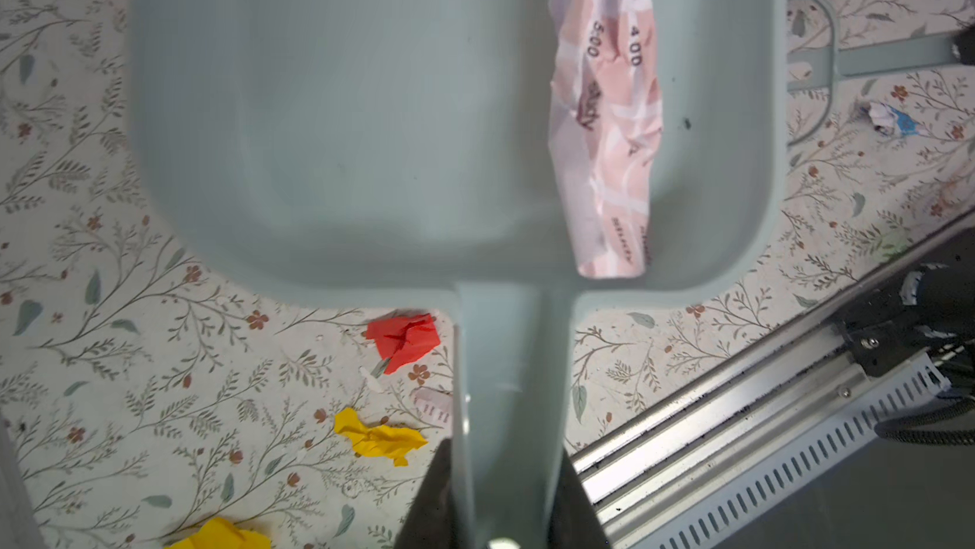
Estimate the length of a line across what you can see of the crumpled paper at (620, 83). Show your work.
True size ≈ 2.8 cm
Endpoints: (551, 83), (658, 84)
Size in the image = √((658 - 551)² + (84 - 83)²) = 107 px
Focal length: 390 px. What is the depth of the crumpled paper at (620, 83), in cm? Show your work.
Depth = focal length · true size / size in the image = 390 · 2.8 / 107 = 10.2 cm
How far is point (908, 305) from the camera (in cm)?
40.4
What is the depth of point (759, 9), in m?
0.096
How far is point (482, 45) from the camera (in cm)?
10.1
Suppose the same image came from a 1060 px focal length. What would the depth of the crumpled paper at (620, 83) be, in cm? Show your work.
Depth = focal length · true size / size in the image = 1060 · 2.8 / 107 = 27.7 cm
